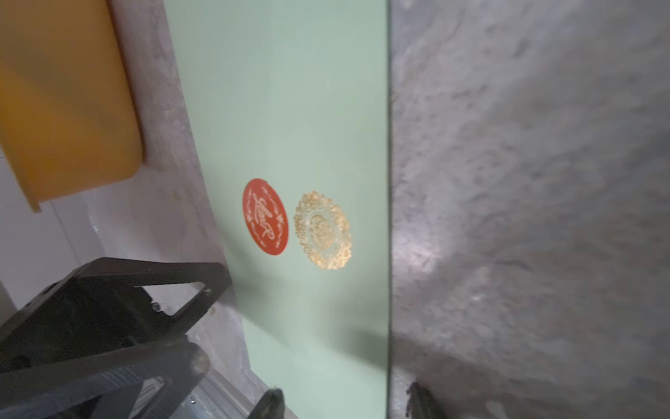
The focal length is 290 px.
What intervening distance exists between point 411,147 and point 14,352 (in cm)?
18.8

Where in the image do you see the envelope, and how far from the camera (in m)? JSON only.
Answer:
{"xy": [292, 100], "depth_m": 0.090}

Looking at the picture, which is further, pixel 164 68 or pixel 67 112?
pixel 67 112

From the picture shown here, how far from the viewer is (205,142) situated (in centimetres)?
13.9

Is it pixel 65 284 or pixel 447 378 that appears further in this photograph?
pixel 65 284

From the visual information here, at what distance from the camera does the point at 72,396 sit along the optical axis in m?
0.11

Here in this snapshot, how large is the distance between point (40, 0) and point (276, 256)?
16.5 centimetres

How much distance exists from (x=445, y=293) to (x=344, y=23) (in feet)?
0.21

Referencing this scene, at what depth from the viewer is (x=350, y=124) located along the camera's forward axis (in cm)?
7.7

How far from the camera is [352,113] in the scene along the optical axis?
0.248 ft

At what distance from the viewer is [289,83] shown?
0.09 meters

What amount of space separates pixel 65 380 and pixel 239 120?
115mm

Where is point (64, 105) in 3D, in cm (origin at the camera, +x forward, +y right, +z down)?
(16.8, -14.8, -5.3)

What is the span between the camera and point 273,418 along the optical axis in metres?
0.08

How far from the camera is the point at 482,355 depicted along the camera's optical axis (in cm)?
6.7

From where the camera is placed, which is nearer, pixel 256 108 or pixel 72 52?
pixel 256 108

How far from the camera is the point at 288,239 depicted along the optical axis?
11.2 cm

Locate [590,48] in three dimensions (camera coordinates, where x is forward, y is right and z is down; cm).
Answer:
(4.4, 3.8, -2.2)
